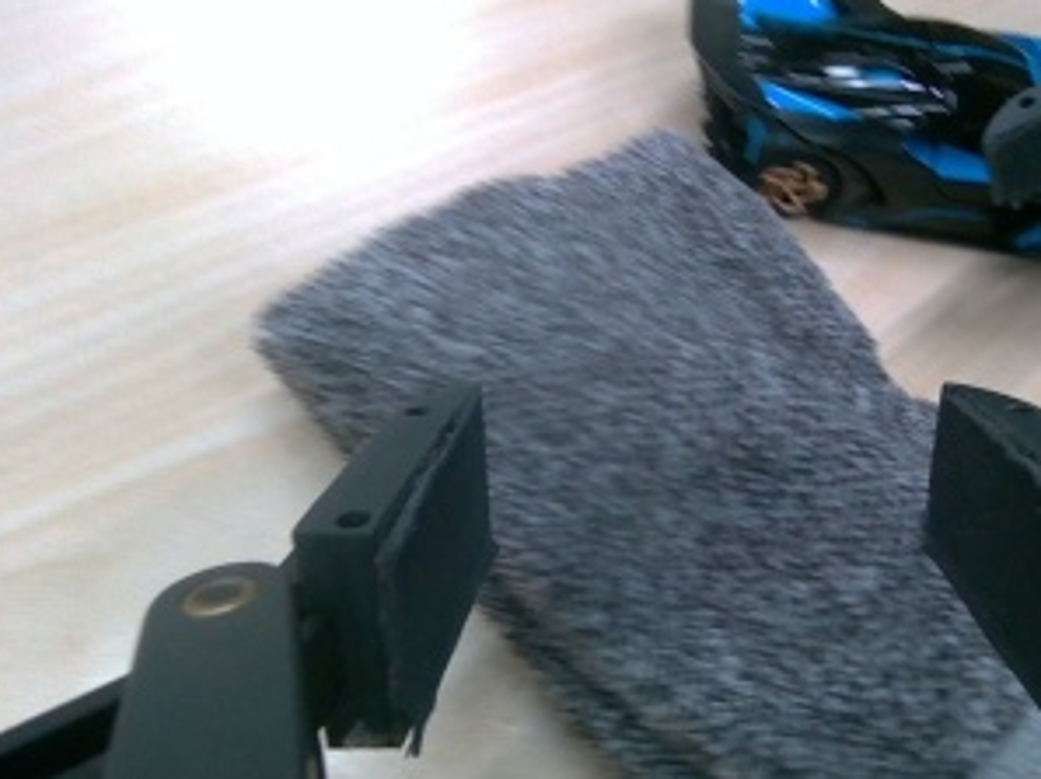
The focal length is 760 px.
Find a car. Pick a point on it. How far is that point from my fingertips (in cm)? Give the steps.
Where the fingertips would meet: at (700, 441), depth ≈ 11.4 cm
Car: at (854, 89), depth ≈ 18.7 cm
Forward = object depth - fingertip depth = 18.7 - 11.4 = 7.3 cm
Right of the fingertips ≈ 4.4 cm
Down from the fingertips ≈ -8.2 cm
Straight-line distance = √(forward² + right² + down²) = √(7.3² + 4.4² + (-8.2)²) = 11.8 cm
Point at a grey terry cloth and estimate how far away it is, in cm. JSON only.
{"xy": [721, 599], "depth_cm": 11.2}
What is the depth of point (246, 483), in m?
0.141
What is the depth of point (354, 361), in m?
0.114
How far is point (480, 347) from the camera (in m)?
0.118
